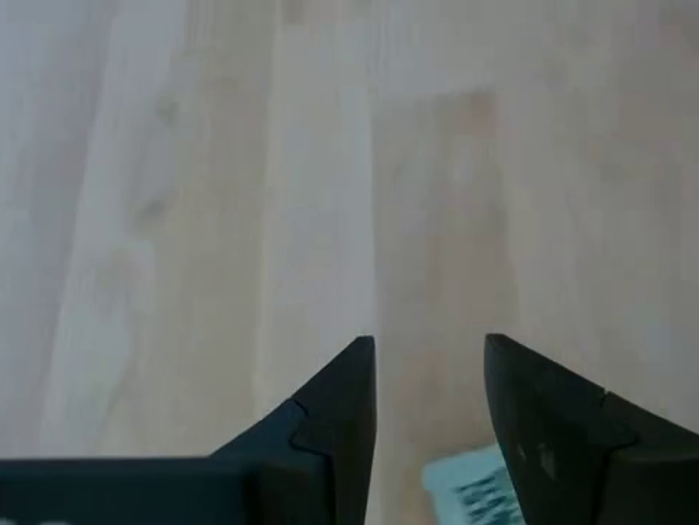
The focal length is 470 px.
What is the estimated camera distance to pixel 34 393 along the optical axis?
0.206m

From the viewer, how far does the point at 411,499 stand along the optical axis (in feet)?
0.486

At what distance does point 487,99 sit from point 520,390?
0.133 metres

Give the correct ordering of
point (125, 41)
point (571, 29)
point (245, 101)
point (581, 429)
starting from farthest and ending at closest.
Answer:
1. point (125, 41)
2. point (245, 101)
3. point (571, 29)
4. point (581, 429)

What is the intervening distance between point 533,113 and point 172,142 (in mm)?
159

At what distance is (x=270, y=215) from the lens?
19.5cm

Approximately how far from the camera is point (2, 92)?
273 mm

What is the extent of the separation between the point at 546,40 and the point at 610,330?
11.5cm

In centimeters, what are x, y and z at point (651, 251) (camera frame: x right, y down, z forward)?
(9.9, -0.4, 14.7)

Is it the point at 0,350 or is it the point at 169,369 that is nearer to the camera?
the point at 169,369

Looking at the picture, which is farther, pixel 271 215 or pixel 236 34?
pixel 236 34

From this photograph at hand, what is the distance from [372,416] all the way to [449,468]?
69 millimetres

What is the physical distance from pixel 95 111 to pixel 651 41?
9.93 inches

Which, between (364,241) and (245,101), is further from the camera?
(245,101)

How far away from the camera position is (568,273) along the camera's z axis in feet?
0.502

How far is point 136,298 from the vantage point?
0.669ft

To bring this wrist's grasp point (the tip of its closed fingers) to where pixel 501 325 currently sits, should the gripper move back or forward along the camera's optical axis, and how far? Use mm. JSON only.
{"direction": "forward", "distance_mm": 46}

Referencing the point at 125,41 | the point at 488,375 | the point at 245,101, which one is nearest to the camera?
the point at 488,375

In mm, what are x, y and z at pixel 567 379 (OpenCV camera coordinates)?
(37, 20, 77)

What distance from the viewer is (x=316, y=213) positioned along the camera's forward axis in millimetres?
189

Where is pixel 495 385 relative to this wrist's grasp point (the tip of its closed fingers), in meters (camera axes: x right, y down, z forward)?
(0.012, 0.005, -0.015)

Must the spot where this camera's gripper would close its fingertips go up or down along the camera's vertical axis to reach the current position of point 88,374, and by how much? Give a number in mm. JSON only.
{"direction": "down", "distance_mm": 26}

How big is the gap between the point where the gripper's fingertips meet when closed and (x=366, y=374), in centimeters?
2.7

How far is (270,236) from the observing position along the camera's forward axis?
0.632ft

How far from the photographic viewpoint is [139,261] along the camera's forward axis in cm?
20.9

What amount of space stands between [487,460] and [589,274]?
0.068 m

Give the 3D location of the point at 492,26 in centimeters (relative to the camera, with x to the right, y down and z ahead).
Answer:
(5.9, -9.6, 19.0)
